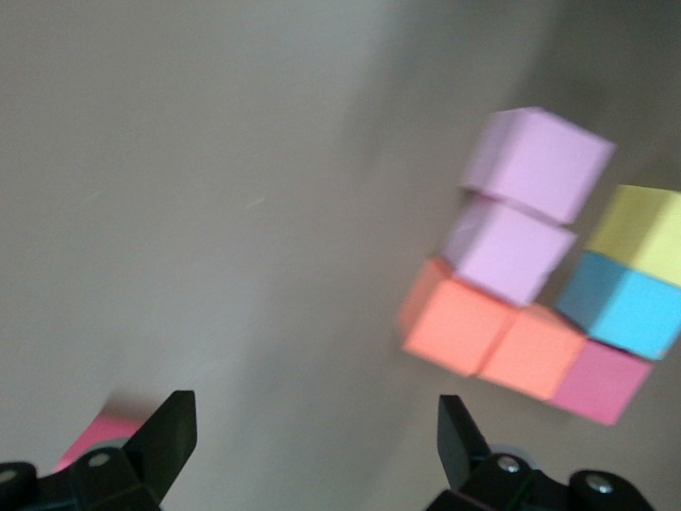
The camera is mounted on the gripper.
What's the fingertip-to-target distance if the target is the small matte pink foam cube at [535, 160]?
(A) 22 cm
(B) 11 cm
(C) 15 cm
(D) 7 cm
(A) 22 cm

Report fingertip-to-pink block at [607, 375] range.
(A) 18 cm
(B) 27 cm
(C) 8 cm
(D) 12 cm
(B) 27 cm

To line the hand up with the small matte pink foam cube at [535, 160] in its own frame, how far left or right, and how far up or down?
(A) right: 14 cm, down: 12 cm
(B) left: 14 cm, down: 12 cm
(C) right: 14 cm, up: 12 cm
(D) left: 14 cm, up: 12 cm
(C) right: 14 cm, up: 12 cm

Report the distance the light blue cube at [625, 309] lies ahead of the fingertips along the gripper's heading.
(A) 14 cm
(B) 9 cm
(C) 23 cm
(A) 14 cm

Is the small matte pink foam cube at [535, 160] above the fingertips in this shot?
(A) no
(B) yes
(B) yes

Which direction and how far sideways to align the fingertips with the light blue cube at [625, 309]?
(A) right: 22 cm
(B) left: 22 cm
(A) right: 22 cm

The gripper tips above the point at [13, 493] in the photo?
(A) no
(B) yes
(B) yes

